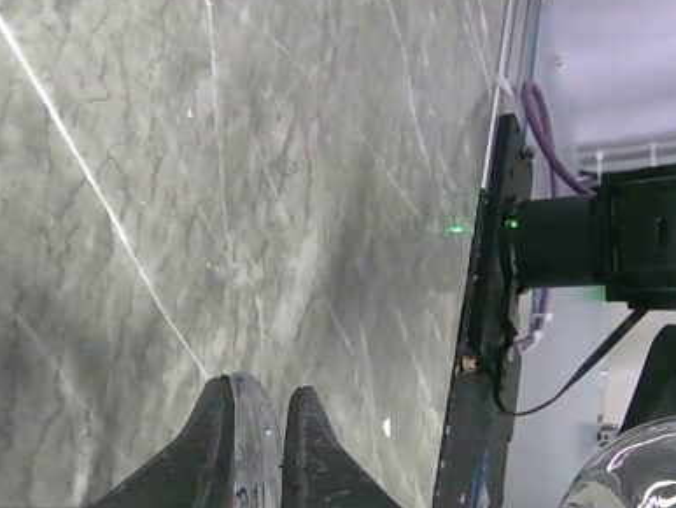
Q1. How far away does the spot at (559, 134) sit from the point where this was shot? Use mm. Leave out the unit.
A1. 707

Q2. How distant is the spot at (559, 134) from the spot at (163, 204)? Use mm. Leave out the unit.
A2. 580

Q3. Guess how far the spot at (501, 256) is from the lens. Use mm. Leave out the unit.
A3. 471

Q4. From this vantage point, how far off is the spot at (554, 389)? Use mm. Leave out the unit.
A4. 635

